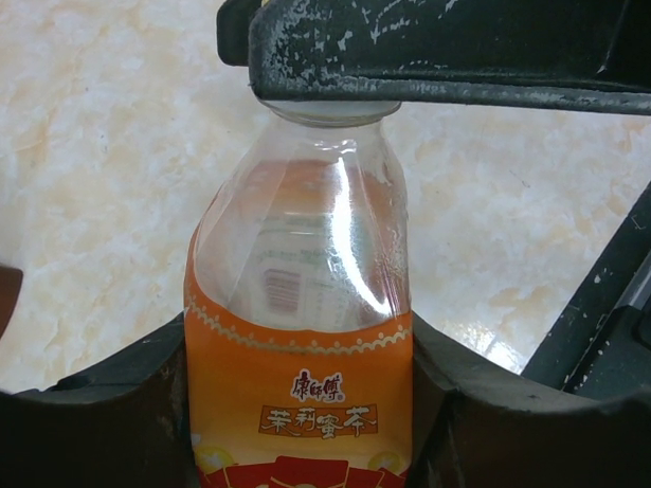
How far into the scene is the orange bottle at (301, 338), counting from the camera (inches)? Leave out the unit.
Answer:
4
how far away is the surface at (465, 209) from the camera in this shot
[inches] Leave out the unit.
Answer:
16
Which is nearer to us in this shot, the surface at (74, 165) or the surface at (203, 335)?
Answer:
surface at (203, 335)
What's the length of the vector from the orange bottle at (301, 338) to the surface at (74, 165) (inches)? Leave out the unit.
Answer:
15
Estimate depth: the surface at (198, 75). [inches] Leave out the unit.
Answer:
17
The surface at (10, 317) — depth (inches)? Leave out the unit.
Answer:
14
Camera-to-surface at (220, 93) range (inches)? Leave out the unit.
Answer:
17
